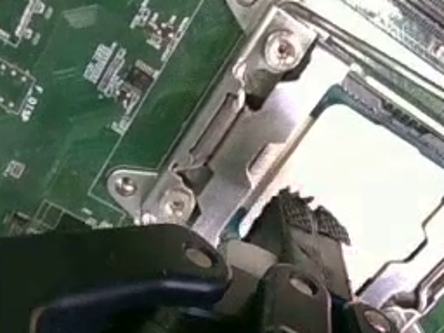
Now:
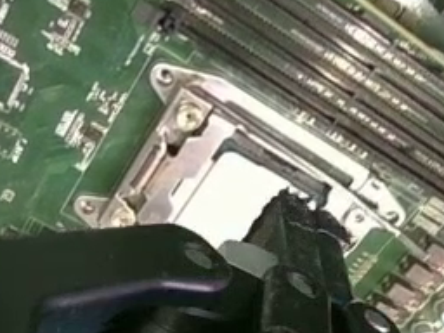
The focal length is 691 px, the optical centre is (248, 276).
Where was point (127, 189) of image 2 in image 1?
[185, 160]
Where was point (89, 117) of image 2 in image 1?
[133, 53]
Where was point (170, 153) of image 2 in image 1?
[251, 106]
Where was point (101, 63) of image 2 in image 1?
out of view
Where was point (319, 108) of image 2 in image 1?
out of view
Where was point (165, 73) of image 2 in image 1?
out of view
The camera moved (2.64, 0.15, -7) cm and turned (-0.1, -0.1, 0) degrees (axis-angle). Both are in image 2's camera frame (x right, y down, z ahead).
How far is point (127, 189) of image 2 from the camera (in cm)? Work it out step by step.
Match in image 1: (185, 160)
Lens distortion: small
Corrected for the turn = (185, 160) rotated by (0.1, 0.1, 0) degrees = (186, 159)
Disparity in x = 186 - 127 = 59 px
Pixels from centre = 186 - 248 = -62 px
Depth = (focal length × move right - pixels from centre × move ahead) / disparity = (691 × 2.64 - (-62) × (-7)) / 59 = (1824.24 - 434) / 59 = 1390.24 / 59 = 23.6 cm
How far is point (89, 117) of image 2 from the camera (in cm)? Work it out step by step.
Match in image 1: (133, 53)
Lens distortion: small
Corrected for the turn = (133, 53) rotated by (0.1, 0.1, 0) degrees = (134, 52)
Disparity in y = 52 - 117 = -65 px
Pixels from centre = 52 - 276 = -224 px
Depth = (focal length × move down - pixels from centre × move ahead) / disparity = (691 × 0.15 - (-224) × (-7)) / (-65) = (103.65 - 1568) / (-65) = -1464.35 / (-65) = 22.5 cm
